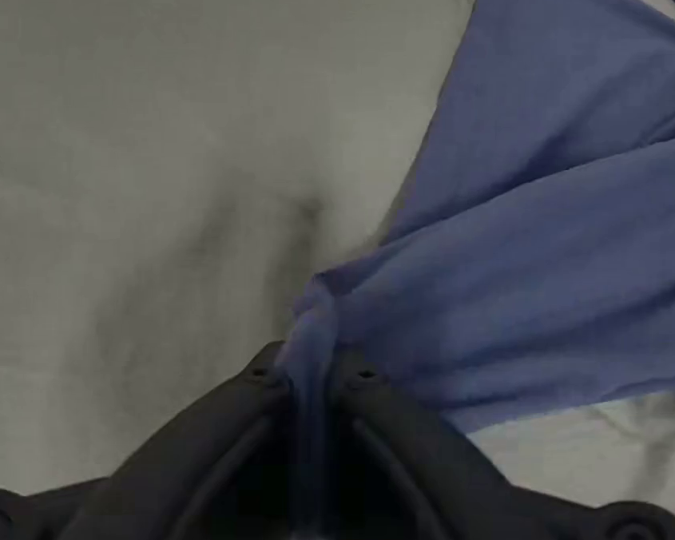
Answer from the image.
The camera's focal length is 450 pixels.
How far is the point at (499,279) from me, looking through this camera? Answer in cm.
16.1 centimeters.
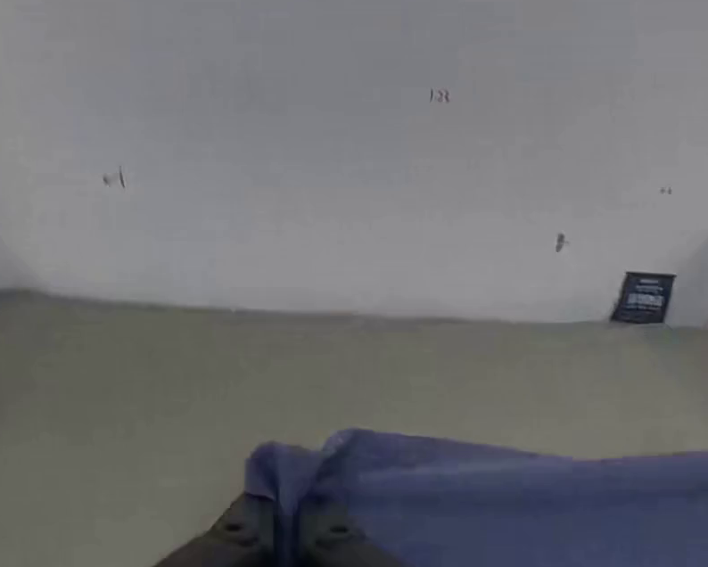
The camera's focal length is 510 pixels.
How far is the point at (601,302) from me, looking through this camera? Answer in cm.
120.6 centimeters.
